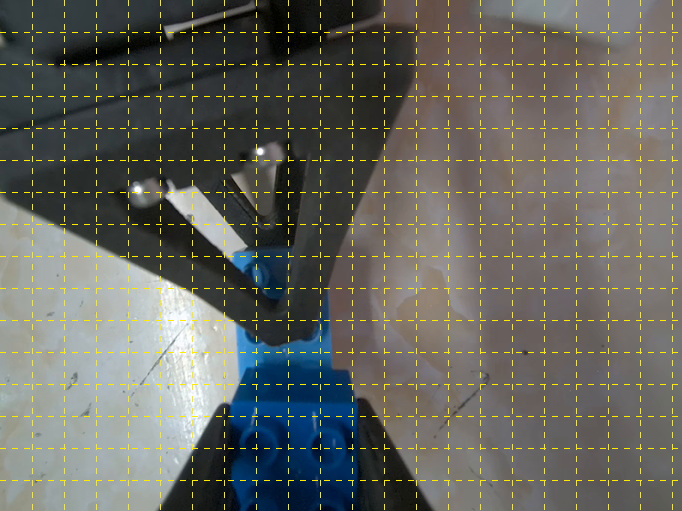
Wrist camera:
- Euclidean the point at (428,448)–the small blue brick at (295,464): 10.2 centimeters
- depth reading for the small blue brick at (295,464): 7.6 centimeters
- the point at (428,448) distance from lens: 15.8 centimeters
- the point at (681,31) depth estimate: 15.9 centimeters
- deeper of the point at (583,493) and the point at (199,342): the point at (583,493)
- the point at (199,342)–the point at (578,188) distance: 17.9 centimeters
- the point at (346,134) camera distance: 5.8 centimeters
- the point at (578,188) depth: 15.8 centimeters
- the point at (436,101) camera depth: 14.9 centimeters
